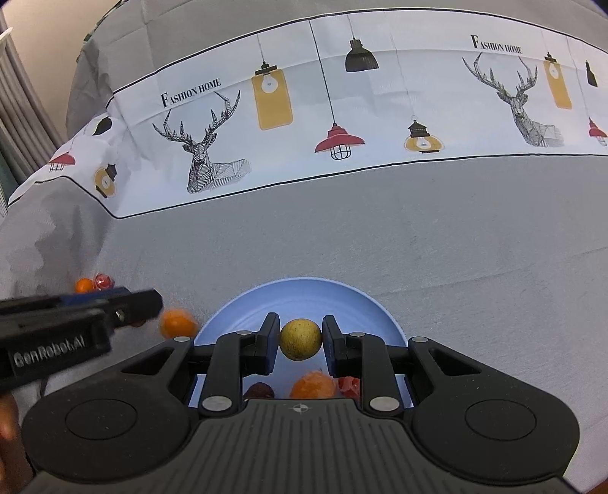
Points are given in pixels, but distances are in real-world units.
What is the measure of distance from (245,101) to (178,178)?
190 millimetres

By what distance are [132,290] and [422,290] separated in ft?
1.21

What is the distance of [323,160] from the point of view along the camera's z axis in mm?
427

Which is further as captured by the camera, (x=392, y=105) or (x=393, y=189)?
(x=392, y=105)

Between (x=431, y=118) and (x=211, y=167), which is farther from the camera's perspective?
(x=211, y=167)

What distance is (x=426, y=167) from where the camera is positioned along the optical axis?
373 millimetres

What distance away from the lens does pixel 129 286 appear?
357 millimetres

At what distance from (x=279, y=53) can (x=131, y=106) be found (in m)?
0.32

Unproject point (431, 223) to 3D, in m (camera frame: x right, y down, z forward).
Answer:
(0.153, -0.036, 0.310)

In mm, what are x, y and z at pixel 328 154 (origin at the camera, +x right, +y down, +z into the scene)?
(43, -157, 430)

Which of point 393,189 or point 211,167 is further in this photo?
point 211,167

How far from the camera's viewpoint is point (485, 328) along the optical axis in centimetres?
21.7

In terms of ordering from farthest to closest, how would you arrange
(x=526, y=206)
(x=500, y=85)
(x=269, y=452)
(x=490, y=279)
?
(x=500, y=85), (x=526, y=206), (x=490, y=279), (x=269, y=452)

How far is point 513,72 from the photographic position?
1.153 feet

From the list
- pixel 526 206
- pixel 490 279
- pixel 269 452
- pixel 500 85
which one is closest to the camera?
pixel 269 452

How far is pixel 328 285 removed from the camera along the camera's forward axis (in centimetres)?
26.2

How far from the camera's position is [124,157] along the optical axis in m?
0.50

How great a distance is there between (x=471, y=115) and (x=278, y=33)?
14.60 inches

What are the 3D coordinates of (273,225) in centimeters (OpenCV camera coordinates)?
(-3.6, -3.7, 36.8)

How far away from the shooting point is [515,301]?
222mm

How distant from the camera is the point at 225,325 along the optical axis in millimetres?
266

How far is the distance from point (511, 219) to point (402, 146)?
205 millimetres

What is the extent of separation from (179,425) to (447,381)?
6.5 centimetres
